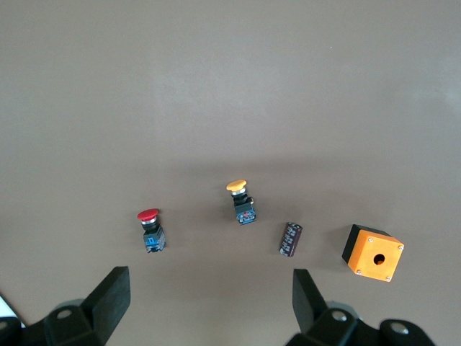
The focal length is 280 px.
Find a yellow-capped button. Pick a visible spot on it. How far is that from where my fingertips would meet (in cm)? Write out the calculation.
Where the fingertips would meet: pixel (213, 275), depth ≈ 16.4 cm
Yellow-capped button: pixel (238, 185), depth ≈ 51.8 cm
Ahead = object depth - fingertip depth = 51.8 - 16.4 = 35.4 cm
Right of the fingertips ≈ 2.1 cm
Down from the fingertips ≈ -3.8 cm
Straight-line distance = sqrt(ahead^2 + right^2 + down^2) = sqrt(35.4^2 + 2.1^2 + (-3.8)^2) = 35.7 cm
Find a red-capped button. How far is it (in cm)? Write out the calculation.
Pixel: (146, 215)
Edges: (140, 219), (157, 210)
Span in the image = sqrt((157 - 140)^2 + (219 - 210)^2) = 19 px
Physical span ≈ 3.6 cm
Depth = focal length * physical span / span in the image = 280 * 3.6 / 19 = 53.1 cm
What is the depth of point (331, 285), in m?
0.587
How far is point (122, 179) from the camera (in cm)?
54.3
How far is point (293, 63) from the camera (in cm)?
50.3
